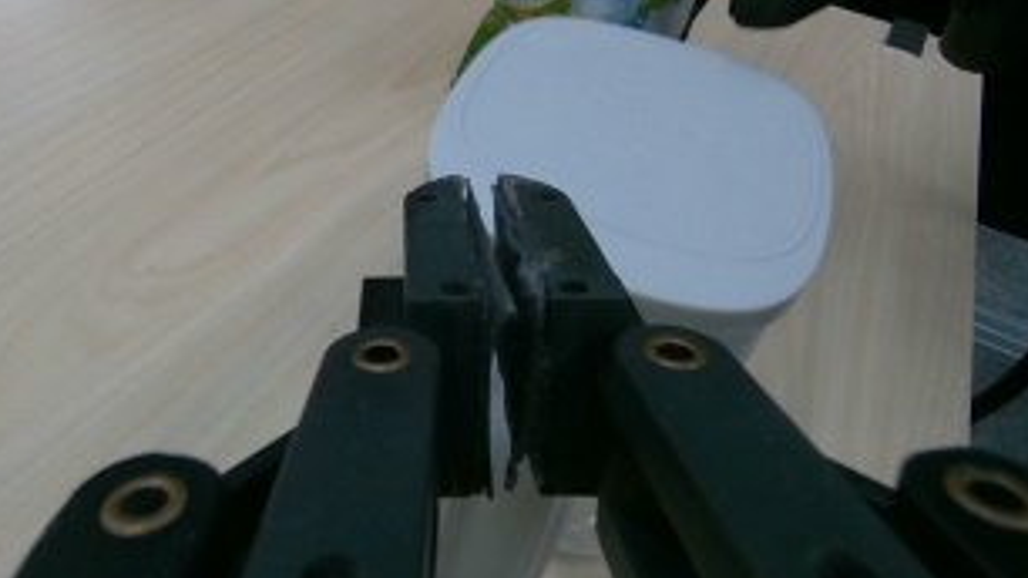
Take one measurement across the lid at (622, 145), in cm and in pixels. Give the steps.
Real size ≈ 7.1 cm
Opposite edges: (468, 70), (824, 244)
Size in the image = √((824 − 468)² + (244 − 70)²) = 396 px
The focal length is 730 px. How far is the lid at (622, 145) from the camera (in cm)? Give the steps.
Distance = focal length × real size ÷ size in the image = 730 × 7.1 ÷ 396 = 13.1 cm
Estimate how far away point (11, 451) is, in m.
0.198
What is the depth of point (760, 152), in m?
0.131
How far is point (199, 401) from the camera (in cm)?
21.7
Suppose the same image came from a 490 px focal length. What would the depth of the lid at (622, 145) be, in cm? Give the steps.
Distance = focal length × real size ÷ size in the image = 490 × 7.1 ÷ 396 = 8.8 cm
